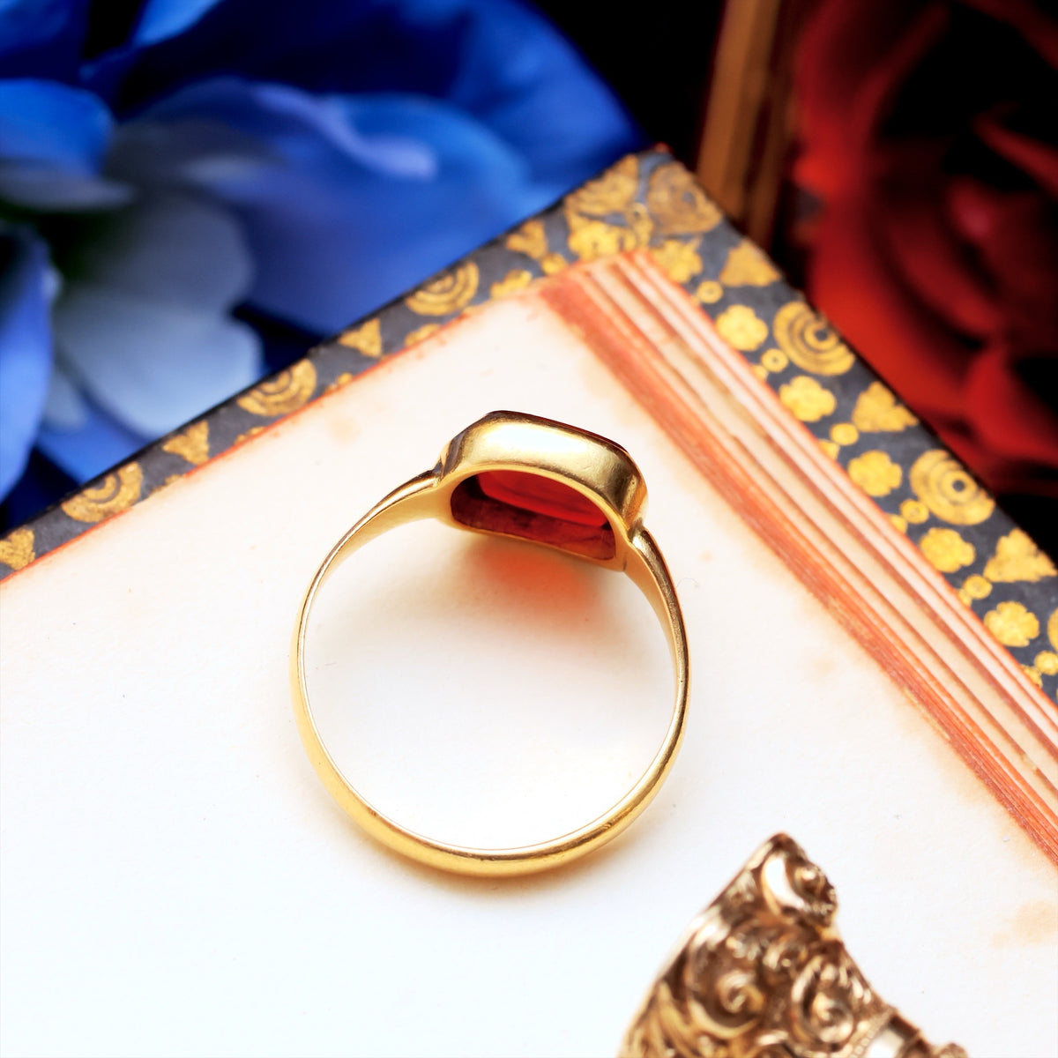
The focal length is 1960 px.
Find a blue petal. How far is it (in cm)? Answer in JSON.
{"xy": [345, 190], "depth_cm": 12.5}
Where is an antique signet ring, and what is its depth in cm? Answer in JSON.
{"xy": [532, 510], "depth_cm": 10.6}
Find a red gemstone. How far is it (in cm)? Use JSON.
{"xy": [540, 496], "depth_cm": 10.5}
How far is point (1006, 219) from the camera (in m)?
0.116
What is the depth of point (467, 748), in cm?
10.2
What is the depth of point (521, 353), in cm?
11.1
